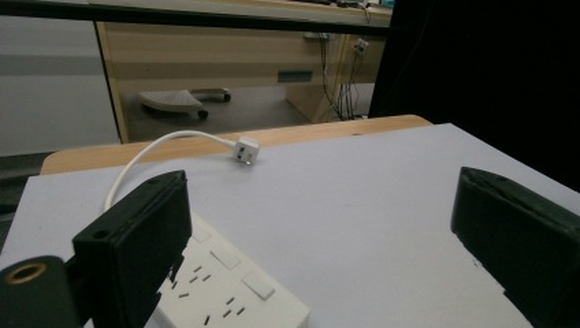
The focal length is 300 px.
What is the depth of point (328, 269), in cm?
31.5
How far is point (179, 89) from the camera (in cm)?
143.4
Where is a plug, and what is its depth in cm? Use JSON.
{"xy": [246, 148], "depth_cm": 44.0}
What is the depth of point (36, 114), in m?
1.225
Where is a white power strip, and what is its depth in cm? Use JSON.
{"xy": [222, 293], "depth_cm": 25.1}
